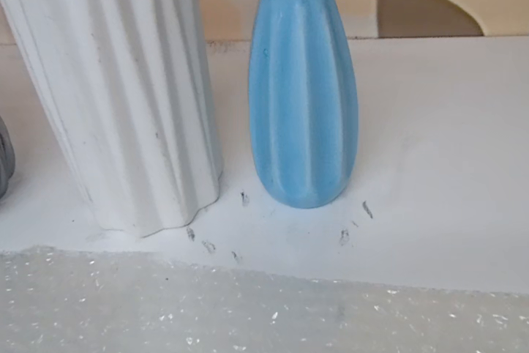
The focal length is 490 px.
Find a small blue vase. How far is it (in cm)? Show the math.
Pixel: (301, 64)
Opposite edges: (248, 68), (351, 63)
Size in the image = sqrt((351 - 248)**2 + (68 - 63)**2) = 103 px
Real size ~ 5.1 cm
Depth = focal length * real size / size in the image = 490 * 5.1 / 103 = 24.3 cm
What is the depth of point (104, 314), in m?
0.239
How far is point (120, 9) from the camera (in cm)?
20.0
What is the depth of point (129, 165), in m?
0.249
